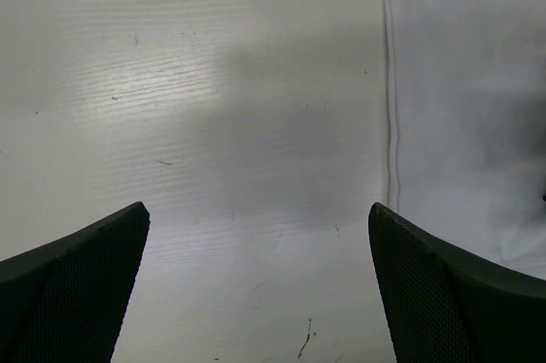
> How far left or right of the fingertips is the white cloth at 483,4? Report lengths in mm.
162 mm right.
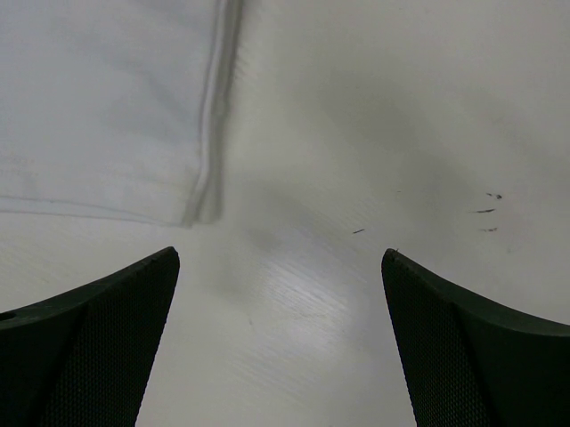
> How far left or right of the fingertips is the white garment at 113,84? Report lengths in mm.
91 mm left.
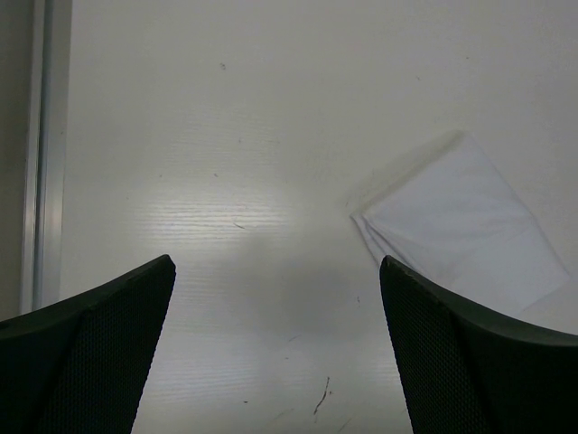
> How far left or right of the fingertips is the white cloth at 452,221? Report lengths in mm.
182 mm right.
